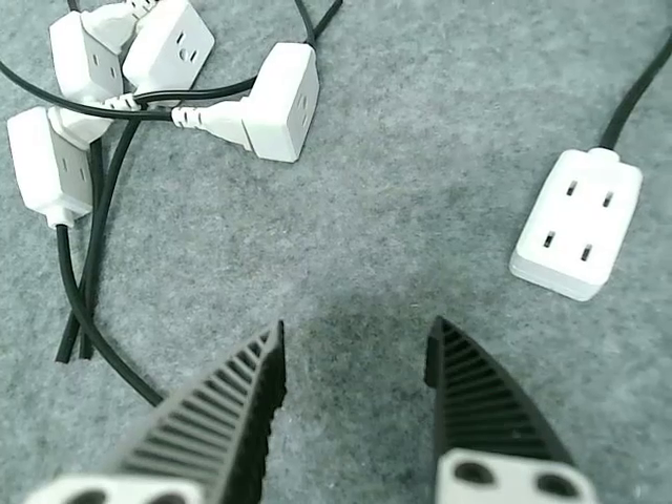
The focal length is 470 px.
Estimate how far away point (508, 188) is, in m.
0.193
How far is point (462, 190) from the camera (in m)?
0.197
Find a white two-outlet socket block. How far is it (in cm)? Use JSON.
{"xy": [578, 223], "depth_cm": 16.1}
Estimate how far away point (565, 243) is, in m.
0.159
